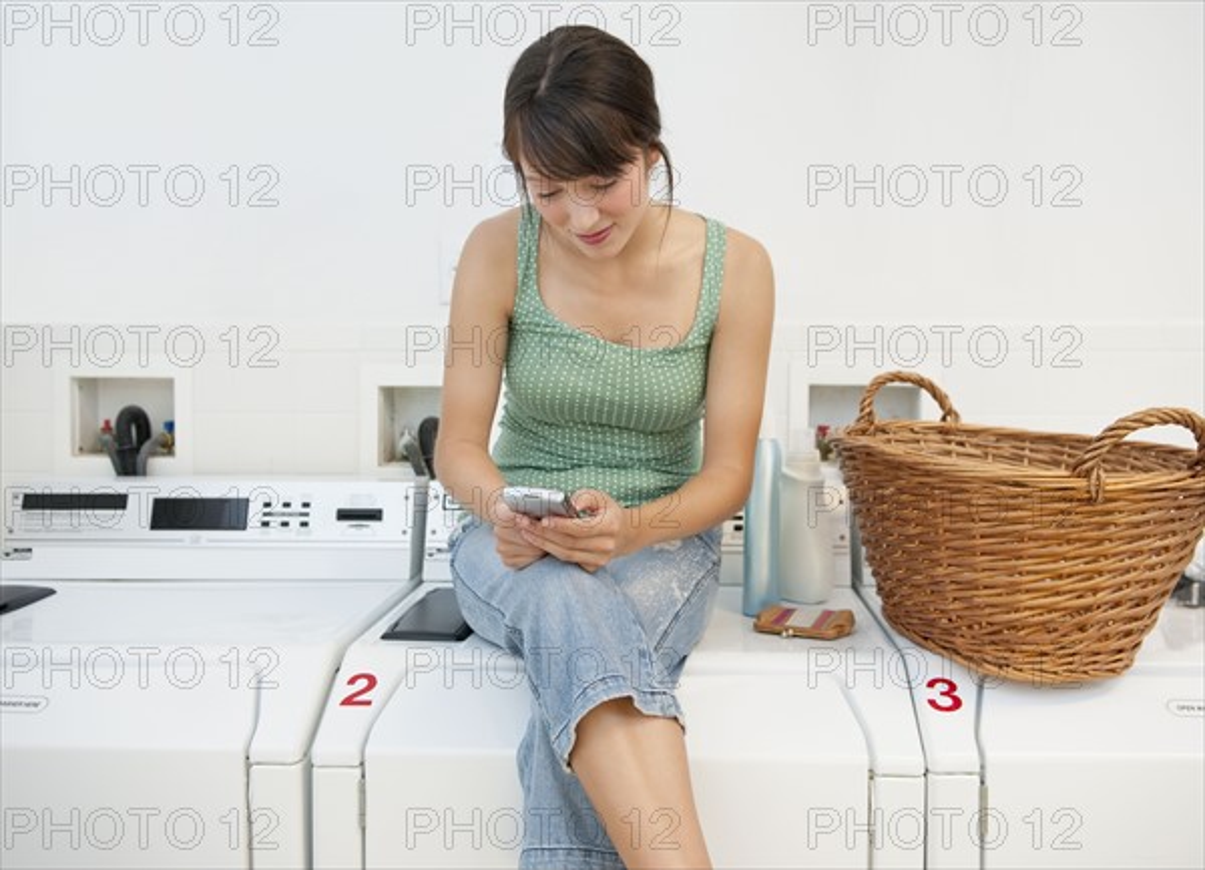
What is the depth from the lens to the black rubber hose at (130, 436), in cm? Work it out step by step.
Edge pixels: (135, 405), (127, 476)
Physical size across the line of sight ≈ 13.0 cm
Size in pixels = √((135 - 127)² + (476 - 405)²) = 71 px
Focal length ≈ 1110 px
Depth = focal length × physical size / size in pixels = 1110 × 13.0 / 71 = 203.2 cm
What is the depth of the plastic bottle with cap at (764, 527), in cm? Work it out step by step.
Edge pixels: (764, 437), (759, 612)
Physical size across the line of sight ≈ 26.1 cm
Size in pixels = √((764 - 759)² + (612 - 437)²) = 175 px
Depth = focal length × physical size / size in pixels = 1110 × 26.1 / 175 = 165.5 cm
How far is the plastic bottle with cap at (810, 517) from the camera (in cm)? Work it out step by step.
Edge pixels: (806, 429), (805, 604)
Physical size across the line of sight ≈ 26.4 cm
Size in pixels = √((806 - 805)² + (604 - 429)²) = 175 px
Depth = focal length × physical size / size in pixels = 1110 × 26.4 / 175 = 167.5 cm
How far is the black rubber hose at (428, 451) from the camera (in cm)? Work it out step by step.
Edge pixels: (434, 415), (429, 478)
Physical size across the line of sight ≈ 11.3 cm
Size in pixels = √((434 - 429)² + (478 - 415)²) = 63 px
Depth = focal length × physical size / size in pixels = 1110 × 11.3 / 63 = 199.1 cm
